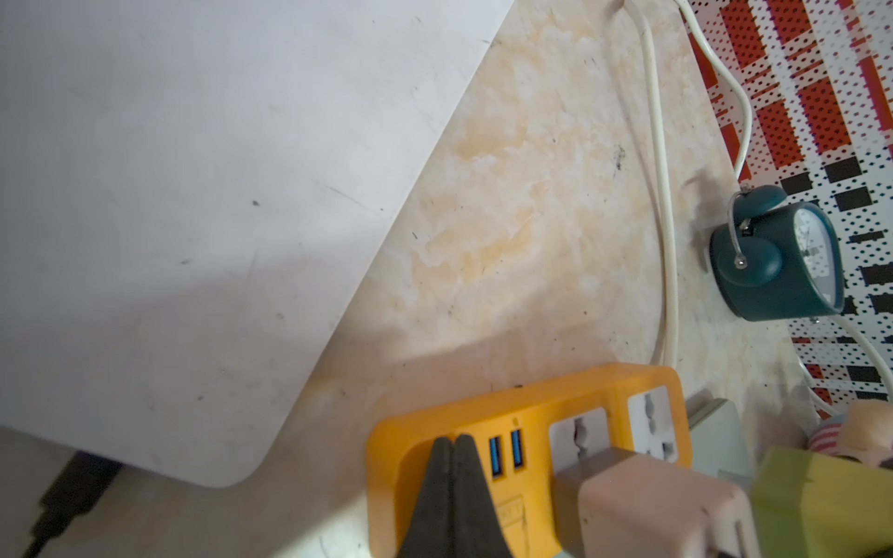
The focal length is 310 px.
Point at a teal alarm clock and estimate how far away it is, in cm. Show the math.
Position in the image: (773, 249)
Endpoints: (768, 185), (781, 318)
Size in the image = sqrt((781 - 768)^2 + (318 - 185)^2) = 134 px
Physical size: about 9.9 cm
Depth = focal length * physical size / size in the image = 310 * 9.9 / 134 = 22.9 cm
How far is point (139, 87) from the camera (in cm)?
8.6
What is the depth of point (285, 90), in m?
0.10
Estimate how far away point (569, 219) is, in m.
0.19
